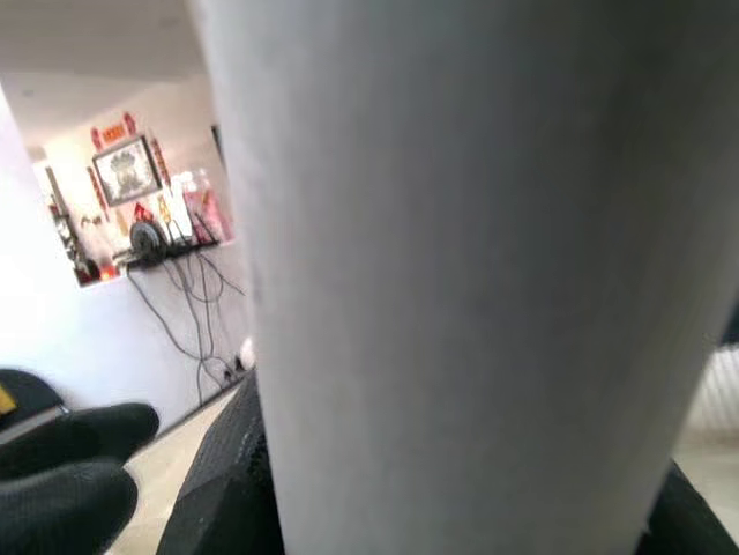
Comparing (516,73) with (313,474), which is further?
(313,474)

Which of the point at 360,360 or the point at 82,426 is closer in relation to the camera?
the point at 360,360

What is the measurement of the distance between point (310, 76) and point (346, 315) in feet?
0.08

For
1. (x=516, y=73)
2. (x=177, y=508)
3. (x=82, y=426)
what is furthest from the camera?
(x=82, y=426)

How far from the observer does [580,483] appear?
58mm

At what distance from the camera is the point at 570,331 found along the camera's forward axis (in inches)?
1.91

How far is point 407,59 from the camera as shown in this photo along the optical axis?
4.2cm

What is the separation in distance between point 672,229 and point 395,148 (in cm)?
2.9

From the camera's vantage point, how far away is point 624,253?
46mm

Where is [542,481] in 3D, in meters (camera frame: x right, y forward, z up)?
(0.021, 0.057, -0.026)

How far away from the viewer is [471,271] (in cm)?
4.7

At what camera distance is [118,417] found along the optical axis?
200mm

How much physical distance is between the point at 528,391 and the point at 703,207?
2.6cm

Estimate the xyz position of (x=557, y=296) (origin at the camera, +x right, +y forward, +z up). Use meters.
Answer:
(0.019, 0.047, -0.002)

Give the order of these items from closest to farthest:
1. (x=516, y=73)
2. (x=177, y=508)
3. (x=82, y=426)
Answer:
1. (x=516, y=73)
2. (x=177, y=508)
3. (x=82, y=426)

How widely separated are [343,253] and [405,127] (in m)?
0.01

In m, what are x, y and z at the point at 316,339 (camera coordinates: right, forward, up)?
(-0.006, 0.055, -0.008)

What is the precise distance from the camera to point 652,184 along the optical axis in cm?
4.4

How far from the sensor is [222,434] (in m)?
0.07

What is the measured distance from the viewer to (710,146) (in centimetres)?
4.4

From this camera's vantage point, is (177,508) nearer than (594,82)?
No

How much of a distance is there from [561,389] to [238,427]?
0.148 feet
